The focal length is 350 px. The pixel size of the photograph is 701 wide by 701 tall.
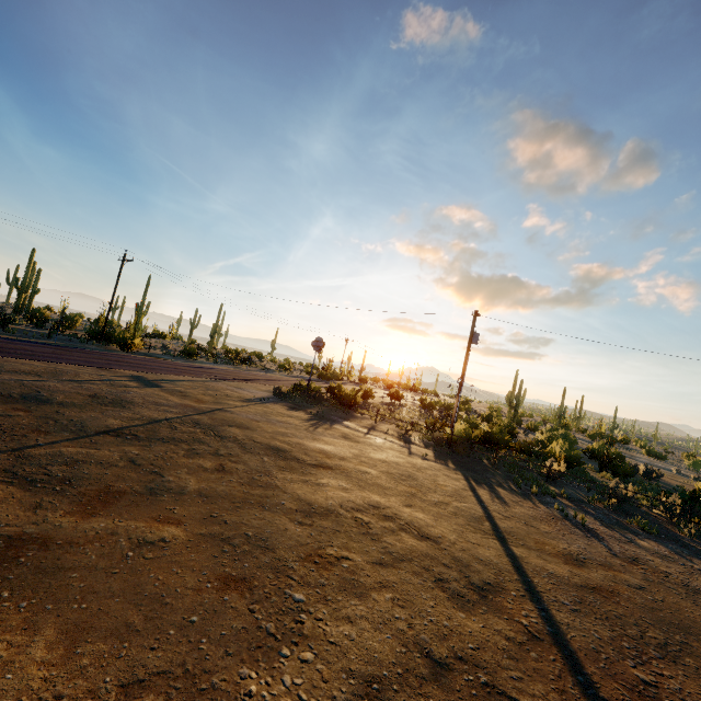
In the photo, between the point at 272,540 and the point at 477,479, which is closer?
the point at 272,540

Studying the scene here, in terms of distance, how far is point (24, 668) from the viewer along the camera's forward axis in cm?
315

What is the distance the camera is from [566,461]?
2158 centimetres

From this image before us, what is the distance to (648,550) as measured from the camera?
34.6ft

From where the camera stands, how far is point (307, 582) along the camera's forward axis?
529cm

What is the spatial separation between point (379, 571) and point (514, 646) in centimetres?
214

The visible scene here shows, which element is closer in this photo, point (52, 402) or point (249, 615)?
point (249, 615)

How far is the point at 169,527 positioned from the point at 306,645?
10.2ft

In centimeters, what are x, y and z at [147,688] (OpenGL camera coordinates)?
(-188, -312, -324)

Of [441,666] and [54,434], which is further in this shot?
[54,434]

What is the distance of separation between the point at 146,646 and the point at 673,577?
11751 mm

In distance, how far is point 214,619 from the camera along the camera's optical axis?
4.21 metres

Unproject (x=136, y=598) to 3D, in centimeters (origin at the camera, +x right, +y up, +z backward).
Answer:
(-261, -302, -427)

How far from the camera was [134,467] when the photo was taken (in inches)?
309

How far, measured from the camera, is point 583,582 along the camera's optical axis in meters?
7.39

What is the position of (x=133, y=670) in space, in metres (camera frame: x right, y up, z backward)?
(-2.09, -3.08, -3.37)

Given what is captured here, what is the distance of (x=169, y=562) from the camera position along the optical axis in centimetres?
505

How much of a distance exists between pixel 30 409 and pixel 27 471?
4632 millimetres

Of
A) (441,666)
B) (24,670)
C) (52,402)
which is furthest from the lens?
(52,402)

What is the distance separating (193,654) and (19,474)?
5.29 metres

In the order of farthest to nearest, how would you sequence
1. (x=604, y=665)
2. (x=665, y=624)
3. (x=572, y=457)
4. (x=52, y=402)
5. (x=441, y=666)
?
(x=572, y=457) → (x=52, y=402) → (x=665, y=624) → (x=604, y=665) → (x=441, y=666)

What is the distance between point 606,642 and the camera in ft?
18.0

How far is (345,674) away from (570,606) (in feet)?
15.8
